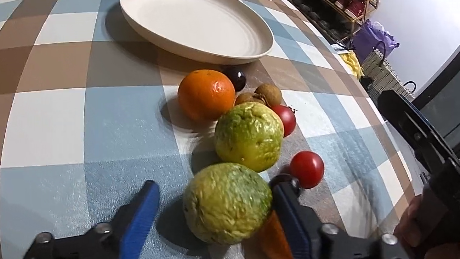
> Estimate the camera's range to the white plate. Report lengths in cm.
25.5 centimeters from the camera.
> Hey, how wide's the orange seen at x=207, y=94, in cm?
I'd say 4.1 centimeters.
> Check which of the wrinkled green-yellow fruit seen at x=226, y=200 and the orange seen at x=207, y=94 is farther from the camera.
The orange lies farther out.
